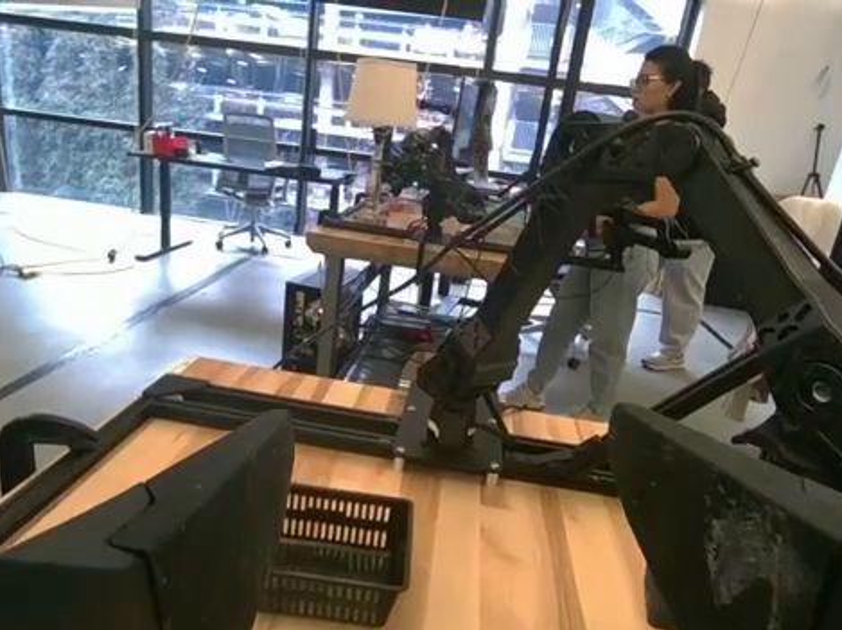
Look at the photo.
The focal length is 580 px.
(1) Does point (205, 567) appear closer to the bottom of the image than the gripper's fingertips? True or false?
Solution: True
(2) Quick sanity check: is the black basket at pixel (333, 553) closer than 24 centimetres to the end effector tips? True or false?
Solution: False
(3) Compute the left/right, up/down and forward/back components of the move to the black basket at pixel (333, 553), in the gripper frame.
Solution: Left: 7.6 centimetres, down: 30.7 centimetres, forward: 31.8 centimetres
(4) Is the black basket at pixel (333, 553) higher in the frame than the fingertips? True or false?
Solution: False
